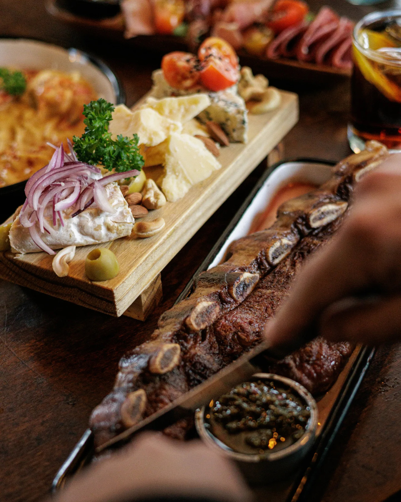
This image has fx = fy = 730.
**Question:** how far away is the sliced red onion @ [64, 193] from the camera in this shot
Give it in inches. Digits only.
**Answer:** 19.5

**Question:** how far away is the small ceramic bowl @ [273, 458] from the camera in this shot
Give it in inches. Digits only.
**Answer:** 15.2

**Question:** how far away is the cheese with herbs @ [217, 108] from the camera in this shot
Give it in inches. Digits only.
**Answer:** 23.3

